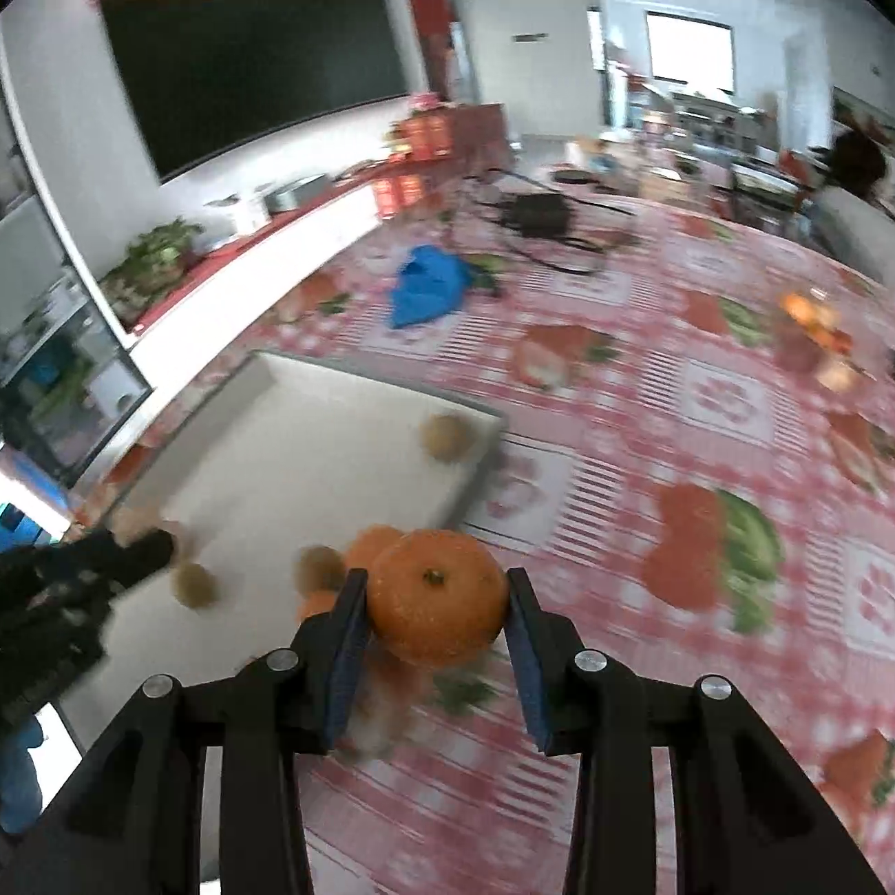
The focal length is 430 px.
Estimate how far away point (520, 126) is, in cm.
332.7
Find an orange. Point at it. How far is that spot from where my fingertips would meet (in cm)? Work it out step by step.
Where the fingertips would meet: at (441, 587), depth ~ 12.9 cm
Orange: at (437, 596), depth ~ 9.6 cm
Ahead = object depth - fingertip depth = 9.6 - 12.9 = -3.3 cm
Right of the fingertips ~ -0.1 cm
Down from the fingertips ~ -0.7 cm
Total distance = sqrt(ahead**2 + right**2 + down**2) = sqrt((-3.3)**2 + (-0.1)**2 + (-0.7)**2) = 3.4 cm
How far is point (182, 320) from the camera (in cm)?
131.8
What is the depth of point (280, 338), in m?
0.353
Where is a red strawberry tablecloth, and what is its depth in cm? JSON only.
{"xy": [743, 482], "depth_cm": 20.3}
